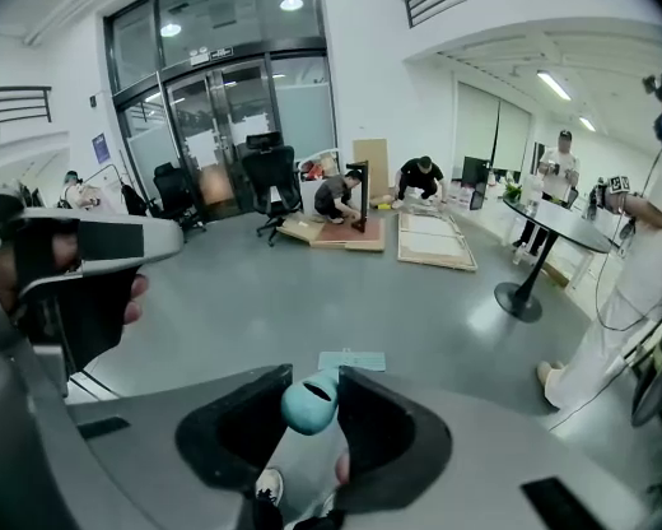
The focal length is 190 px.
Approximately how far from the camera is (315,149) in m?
2.776

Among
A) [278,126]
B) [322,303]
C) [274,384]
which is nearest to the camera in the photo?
[274,384]

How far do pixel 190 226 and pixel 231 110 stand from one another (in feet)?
6.199

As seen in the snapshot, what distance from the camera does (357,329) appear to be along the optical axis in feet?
3.789

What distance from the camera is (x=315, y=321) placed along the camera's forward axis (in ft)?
4.031

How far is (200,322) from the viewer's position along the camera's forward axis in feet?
4.117

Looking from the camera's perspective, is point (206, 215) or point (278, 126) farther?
point (206, 215)

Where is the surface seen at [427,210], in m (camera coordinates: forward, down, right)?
(2.526, -0.766, 1.355)

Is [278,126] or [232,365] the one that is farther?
[278,126]

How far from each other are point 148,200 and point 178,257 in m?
1.259

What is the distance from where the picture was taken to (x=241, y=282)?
5.261ft

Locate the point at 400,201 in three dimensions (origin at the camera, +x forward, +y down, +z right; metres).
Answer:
(2.809, -0.969, 1.066)

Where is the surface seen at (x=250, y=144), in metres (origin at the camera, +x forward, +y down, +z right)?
(1.478, -1.078, -0.707)

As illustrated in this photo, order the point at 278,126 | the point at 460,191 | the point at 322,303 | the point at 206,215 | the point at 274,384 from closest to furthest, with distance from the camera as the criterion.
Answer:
the point at 274,384 → the point at 322,303 → the point at 278,126 → the point at 206,215 → the point at 460,191

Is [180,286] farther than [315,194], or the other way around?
[315,194]

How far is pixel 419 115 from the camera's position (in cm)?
255.0

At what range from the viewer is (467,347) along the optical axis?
96.5 cm

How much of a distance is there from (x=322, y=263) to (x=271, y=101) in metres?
2.481

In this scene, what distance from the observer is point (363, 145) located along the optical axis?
2657 mm

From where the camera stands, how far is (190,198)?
2.511 m

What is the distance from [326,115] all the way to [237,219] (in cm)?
214.0

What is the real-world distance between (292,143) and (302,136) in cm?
18.4

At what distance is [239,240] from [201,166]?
4.758 ft
